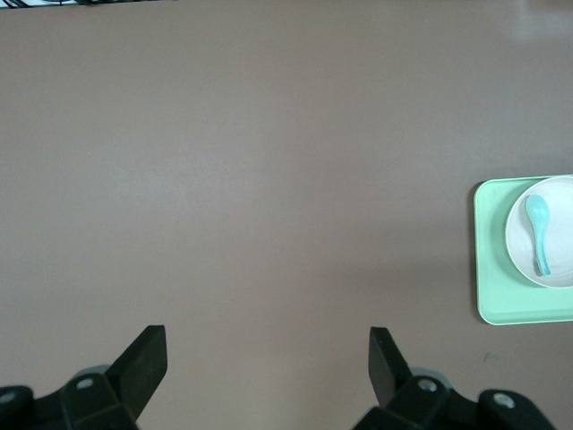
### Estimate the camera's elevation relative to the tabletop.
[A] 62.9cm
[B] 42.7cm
A

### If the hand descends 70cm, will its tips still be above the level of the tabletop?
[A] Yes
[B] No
B

